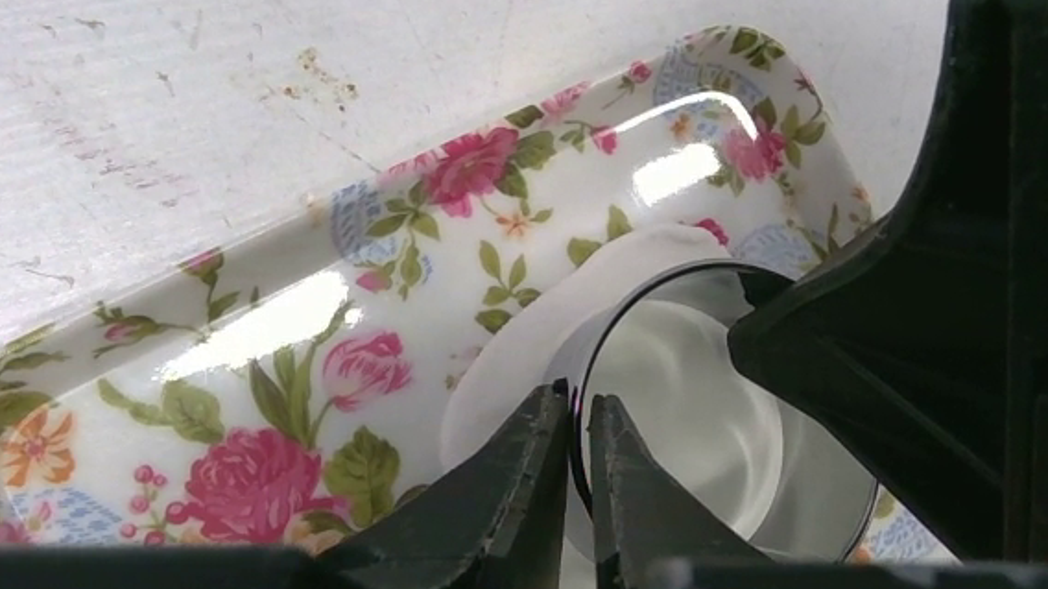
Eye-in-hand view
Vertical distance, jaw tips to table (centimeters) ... 4.5
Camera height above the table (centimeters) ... 18.8
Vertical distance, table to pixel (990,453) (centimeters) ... 9.0
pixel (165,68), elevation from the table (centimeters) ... 0.0
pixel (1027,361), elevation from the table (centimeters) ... 11.4
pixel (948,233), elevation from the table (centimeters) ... 10.6
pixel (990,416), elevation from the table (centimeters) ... 9.0
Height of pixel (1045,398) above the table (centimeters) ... 11.4
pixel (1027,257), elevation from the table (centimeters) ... 12.1
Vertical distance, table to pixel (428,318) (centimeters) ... 0.0
